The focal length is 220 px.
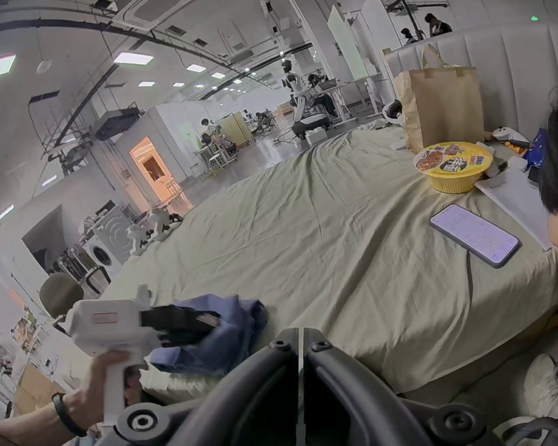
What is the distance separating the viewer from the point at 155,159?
6.715 m

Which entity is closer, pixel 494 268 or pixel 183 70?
pixel 494 268

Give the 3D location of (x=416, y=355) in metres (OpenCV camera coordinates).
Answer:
(0.174, 0.169, 0.216)

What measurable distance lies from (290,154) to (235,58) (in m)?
5.219

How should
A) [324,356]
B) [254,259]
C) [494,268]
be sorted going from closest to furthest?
[324,356] → [494,268] → [254,259]

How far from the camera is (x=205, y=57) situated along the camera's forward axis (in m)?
5.826

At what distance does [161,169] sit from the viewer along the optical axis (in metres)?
6.867

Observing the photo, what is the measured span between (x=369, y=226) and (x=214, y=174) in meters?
5.924

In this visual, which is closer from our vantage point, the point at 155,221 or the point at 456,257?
the point at 456,257

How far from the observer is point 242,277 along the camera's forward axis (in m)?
0.490

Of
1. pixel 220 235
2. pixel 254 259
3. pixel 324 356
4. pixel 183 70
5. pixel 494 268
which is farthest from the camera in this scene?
pixel 183 70

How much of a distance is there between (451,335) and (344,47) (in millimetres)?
4828

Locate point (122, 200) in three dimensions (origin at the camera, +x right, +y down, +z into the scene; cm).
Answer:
(-532.7, -82.7, 649.7)

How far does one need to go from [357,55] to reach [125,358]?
4426mm

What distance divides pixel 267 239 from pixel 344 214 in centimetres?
20.3

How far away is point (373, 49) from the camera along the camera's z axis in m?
2.694

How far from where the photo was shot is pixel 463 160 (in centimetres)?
36.0

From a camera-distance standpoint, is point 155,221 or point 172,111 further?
point 172,111

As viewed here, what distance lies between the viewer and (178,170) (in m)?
6.881

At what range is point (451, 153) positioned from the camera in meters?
0.399

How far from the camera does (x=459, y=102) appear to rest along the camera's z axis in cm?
40.3

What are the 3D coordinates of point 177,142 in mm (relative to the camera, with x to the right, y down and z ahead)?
(-3282, -2588, 6503)

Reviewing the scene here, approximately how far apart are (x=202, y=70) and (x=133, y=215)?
5.359 meters
